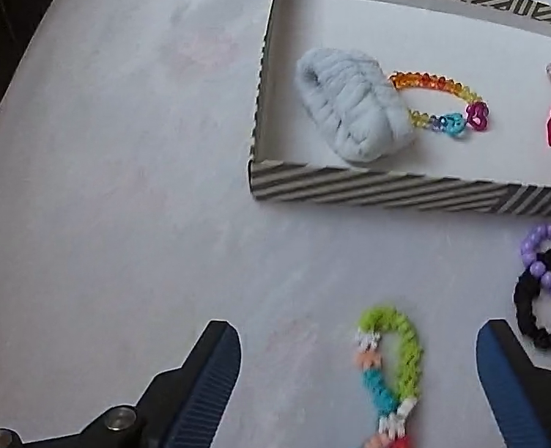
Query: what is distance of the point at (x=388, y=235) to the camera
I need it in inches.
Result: 10.0 in
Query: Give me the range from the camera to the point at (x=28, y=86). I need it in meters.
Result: 0.304 m
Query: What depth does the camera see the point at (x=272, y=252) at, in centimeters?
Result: 24.7 cm
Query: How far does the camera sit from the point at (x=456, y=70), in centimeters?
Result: 32.8 cm
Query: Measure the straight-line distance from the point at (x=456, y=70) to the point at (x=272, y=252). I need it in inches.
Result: 8.6 in
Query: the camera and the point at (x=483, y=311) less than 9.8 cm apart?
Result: no
